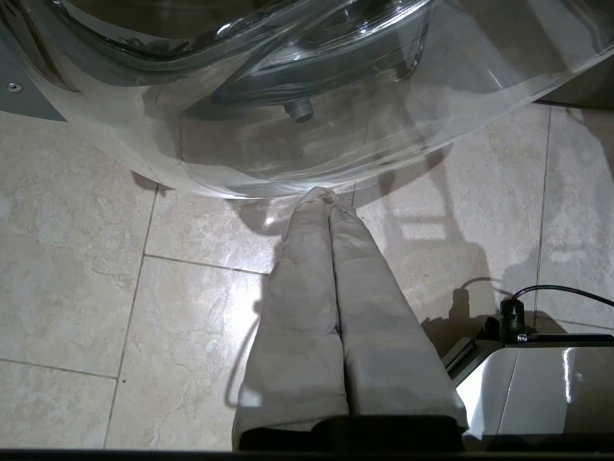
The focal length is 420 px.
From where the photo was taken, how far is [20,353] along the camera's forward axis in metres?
0.664

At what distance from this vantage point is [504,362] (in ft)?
1.493

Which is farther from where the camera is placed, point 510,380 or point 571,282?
point 571,282

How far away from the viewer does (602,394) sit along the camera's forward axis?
456 millimetres

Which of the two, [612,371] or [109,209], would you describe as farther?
[109,209]

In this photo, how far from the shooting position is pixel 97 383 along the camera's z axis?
0.665 metres

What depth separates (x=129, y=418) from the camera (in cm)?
66.1

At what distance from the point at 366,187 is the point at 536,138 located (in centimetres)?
33.0

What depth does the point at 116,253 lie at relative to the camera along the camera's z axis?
69.7cm

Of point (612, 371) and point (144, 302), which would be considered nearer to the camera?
point (612, 371)

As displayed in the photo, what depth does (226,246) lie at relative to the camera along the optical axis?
712mm

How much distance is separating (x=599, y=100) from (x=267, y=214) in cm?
62.3

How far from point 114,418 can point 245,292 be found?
0.297 metres

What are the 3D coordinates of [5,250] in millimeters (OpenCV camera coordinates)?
(-521, 35, 684)

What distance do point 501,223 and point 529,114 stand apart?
21.8 cm

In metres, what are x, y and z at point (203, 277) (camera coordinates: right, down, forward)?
(-0.179, 0.081, 0.702)

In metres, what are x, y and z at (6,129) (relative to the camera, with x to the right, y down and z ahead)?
(-0.539, -0.181, 0.713)

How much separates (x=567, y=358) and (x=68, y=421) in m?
0.726

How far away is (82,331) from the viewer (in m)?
0.675

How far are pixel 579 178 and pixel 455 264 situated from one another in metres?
0.283

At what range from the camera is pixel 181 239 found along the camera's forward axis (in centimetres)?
70.9
